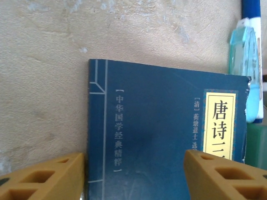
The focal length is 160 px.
What planar nudge makes the fingers point straight at the book @ [158, 133]? Right 1.6 cm / up 0.8 cm
What is the forward (approach-axis) distance from the jaw tips to the book @ [158, 133]? 1.3 cm
